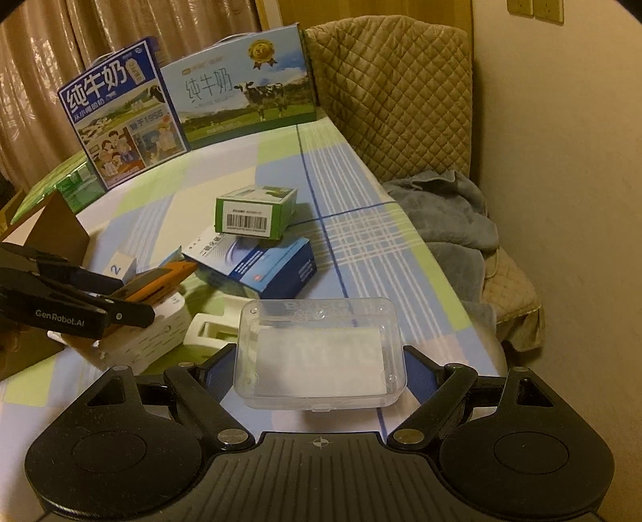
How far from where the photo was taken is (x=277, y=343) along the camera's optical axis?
0.14 m

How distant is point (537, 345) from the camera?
622mm

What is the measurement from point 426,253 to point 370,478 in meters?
0.26

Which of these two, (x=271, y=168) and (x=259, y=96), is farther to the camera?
(x=259, y=96)

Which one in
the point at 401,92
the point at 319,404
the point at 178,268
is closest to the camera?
the point at 319,404

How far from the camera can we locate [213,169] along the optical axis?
0.47 meters

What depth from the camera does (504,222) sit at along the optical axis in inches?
28.94

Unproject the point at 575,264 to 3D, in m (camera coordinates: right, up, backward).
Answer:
(0.571, 0.026, -0.491)

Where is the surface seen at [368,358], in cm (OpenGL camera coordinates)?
(2.1, -3.7, -13.0)

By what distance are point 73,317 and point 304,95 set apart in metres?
0.52

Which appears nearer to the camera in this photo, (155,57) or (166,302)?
(166,302)

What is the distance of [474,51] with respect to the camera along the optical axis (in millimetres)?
551

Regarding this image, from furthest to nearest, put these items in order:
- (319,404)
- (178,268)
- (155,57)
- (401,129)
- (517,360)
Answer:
(517,360) > (401,129) > (155,57) > (178,268) > (319,404)

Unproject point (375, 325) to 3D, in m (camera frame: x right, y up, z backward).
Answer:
(0.026, -0.024, -0.139)

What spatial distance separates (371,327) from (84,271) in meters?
0.25

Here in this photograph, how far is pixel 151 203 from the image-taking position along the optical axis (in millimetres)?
445

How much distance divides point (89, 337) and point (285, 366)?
13.5cm

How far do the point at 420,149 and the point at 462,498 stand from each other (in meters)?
0.78

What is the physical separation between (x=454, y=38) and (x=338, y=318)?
75.0cm

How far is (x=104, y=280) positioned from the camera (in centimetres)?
22.7

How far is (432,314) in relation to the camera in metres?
0.23

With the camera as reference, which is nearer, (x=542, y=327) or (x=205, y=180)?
(x=205, y=180)

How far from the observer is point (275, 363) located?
130 millimetres
